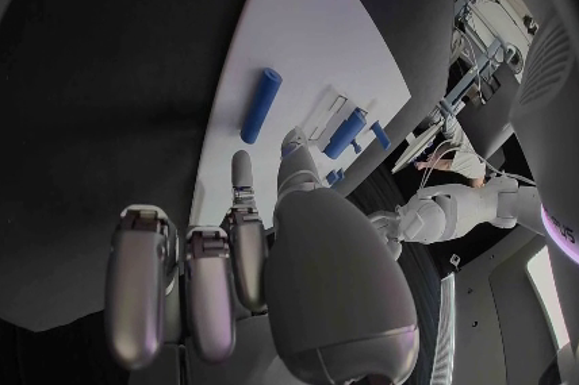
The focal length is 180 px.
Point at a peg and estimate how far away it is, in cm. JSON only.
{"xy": [260, 104], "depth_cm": 12.0}
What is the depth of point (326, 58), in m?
0.13
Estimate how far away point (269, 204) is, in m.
0.33
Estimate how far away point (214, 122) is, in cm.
12.6
